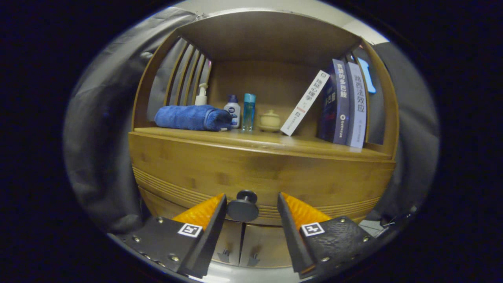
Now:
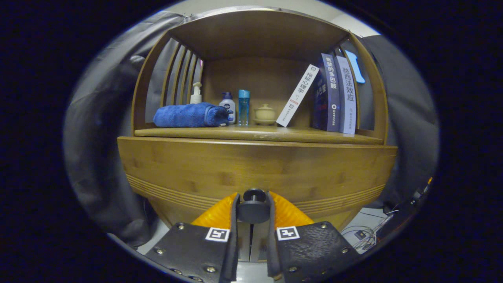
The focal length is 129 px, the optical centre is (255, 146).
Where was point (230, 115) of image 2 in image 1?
[234, 119]
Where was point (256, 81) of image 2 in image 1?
[263, 86]
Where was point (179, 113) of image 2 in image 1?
[179, 114]
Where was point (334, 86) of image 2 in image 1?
[344, 95]
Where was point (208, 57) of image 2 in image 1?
[217, 58]
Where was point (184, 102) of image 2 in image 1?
[188, 103]
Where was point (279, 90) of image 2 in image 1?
[287, 96]
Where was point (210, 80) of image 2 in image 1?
[218, 81]
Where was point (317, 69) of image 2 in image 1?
[328, 76]
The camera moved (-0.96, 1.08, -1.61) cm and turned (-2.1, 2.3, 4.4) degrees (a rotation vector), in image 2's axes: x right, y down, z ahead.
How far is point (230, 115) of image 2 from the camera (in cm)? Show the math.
Match in image 1: (234, 119)
Lens distortion: too large to triangulate
Depth by eye ≈ 45.2 cm
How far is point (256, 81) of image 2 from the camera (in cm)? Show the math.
Match in image 1: (263, 86)
Lens distortion: too large to triangulate
Depth by eye ≈ 48.7 cm
